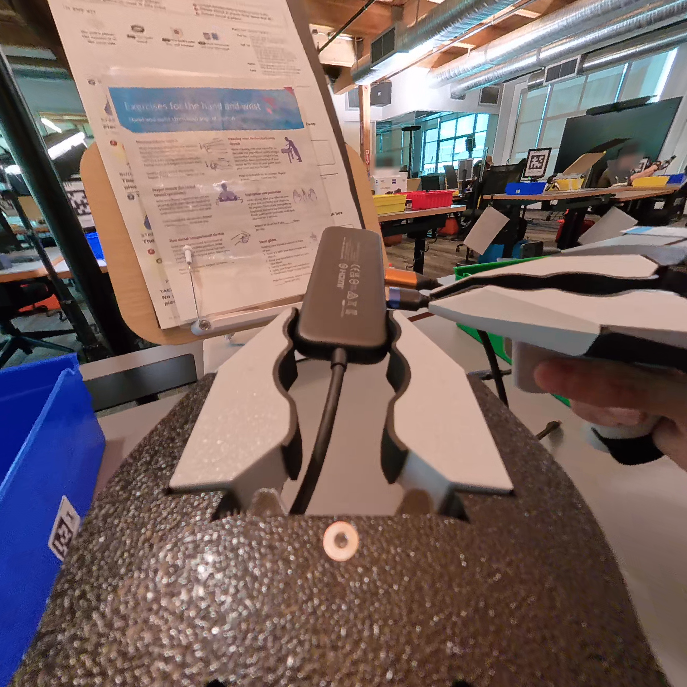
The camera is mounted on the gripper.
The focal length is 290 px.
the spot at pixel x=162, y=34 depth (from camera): 34.3 centimeters
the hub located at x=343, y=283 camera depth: 14.5 centimeters
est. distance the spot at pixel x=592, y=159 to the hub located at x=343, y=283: 379.8 centimeters
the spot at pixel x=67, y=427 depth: 23.5 centimeters
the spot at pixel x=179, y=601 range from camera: 4.3 centimeters
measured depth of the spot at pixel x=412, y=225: 202.3 centimeters
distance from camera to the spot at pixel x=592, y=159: 266.5 centimeters
